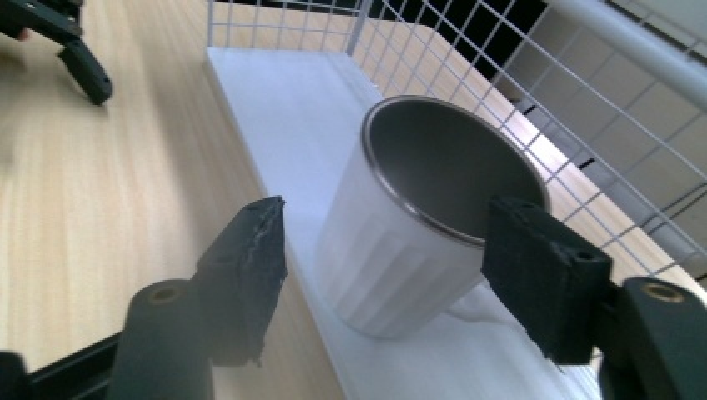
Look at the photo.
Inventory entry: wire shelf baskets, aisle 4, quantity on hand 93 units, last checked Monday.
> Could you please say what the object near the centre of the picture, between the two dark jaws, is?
A cup with a metal rim
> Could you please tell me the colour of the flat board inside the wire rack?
White
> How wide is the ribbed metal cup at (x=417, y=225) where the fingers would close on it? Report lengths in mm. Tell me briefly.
Roughly 74 mm.
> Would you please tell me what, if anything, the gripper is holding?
The gripper isn't holding anything; its jaws are open.
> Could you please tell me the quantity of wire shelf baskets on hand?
There are 93 units on hand.
